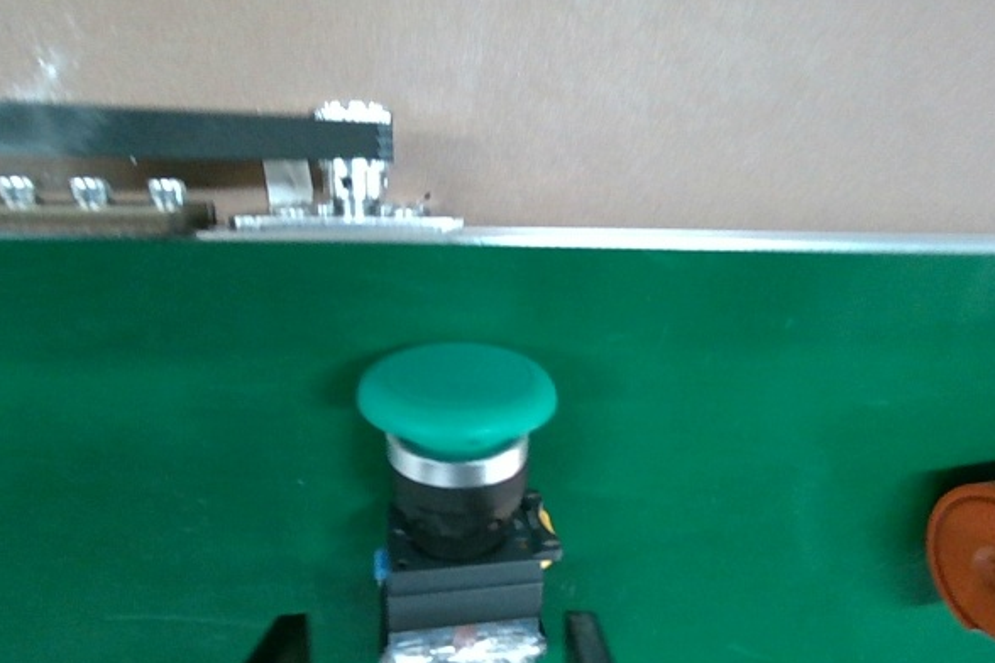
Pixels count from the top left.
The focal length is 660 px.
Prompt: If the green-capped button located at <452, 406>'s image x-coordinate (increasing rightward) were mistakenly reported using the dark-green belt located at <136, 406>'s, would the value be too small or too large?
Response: Too small.

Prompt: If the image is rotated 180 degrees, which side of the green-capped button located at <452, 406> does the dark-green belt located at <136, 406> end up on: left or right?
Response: Right.

